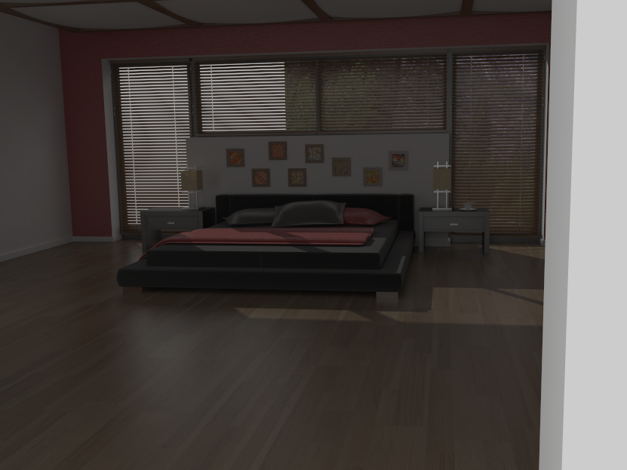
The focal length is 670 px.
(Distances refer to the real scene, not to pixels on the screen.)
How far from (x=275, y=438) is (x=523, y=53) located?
18.5 ft

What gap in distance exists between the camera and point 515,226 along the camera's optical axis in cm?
724

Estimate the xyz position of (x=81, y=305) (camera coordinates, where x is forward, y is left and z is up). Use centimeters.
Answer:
(484, 166, -51)

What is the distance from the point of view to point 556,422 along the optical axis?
0.94 m

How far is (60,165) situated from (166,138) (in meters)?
1.23

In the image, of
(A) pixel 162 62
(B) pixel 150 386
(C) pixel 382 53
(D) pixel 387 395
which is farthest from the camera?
(A) pixel 162 62

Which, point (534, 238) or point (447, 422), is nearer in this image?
point (447, 422)

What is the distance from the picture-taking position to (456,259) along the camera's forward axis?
6367 millimetres

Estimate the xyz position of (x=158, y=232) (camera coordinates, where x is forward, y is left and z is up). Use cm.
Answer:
(762, 174, 3)

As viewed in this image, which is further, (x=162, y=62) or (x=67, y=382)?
(x=162, y=62)

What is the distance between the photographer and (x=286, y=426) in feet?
8.90

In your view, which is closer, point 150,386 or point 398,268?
point 150,386

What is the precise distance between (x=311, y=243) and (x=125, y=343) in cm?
189

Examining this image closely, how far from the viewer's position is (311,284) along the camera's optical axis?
194 inches

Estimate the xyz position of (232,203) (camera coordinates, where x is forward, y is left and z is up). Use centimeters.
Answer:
(733, 89, 35)

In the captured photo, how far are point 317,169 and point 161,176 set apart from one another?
6.41 feet

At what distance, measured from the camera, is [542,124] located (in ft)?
23.2

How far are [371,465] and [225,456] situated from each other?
54 cm

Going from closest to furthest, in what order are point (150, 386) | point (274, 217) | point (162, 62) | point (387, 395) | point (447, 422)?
point (447, 422) → point (387, 395) → point (150, 386) → point (274, 217) → point (162, 62)

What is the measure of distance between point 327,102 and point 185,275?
3134mm

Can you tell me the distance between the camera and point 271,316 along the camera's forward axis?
4.42 m

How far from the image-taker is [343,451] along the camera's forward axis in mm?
2480

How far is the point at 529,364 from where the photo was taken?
11.0 feet
